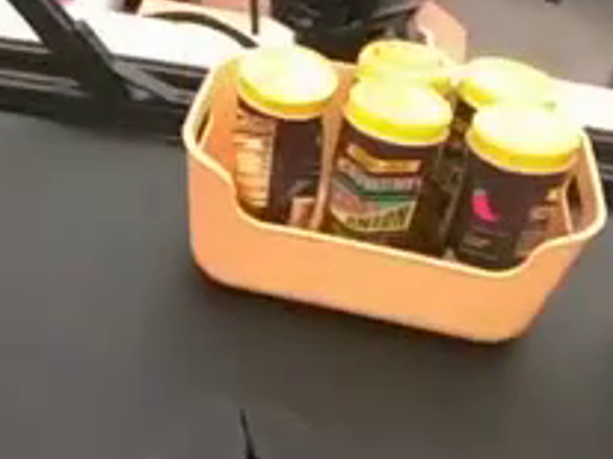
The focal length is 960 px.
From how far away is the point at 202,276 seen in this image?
512 millimetres

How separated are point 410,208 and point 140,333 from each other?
0.147m

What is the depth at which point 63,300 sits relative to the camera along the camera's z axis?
18.62 inches

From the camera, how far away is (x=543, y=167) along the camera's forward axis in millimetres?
464

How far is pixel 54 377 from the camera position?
42.8 cm

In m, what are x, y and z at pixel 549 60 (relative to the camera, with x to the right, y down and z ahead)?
(0.712, -0.504, 3.086)

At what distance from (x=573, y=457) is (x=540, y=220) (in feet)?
0.363

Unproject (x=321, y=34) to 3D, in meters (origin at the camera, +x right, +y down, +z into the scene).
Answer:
(0.006, -0.116, 0.589)

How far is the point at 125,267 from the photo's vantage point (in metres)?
0.506

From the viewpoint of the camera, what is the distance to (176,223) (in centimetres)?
54.9

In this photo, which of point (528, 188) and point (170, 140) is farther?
point (170, 140)

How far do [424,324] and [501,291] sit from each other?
0.137 ft

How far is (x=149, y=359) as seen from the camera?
45.1 cm

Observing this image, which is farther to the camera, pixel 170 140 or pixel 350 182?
pixel 170 140

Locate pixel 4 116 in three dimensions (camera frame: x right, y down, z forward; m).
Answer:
(-0.198, -0.074, 0.610)

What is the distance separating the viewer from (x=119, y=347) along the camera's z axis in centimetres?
45.4

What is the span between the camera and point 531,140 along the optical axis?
1.533ft

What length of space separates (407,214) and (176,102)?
20.3cm

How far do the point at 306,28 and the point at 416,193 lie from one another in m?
0.158

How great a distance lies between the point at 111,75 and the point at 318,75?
0.173 m
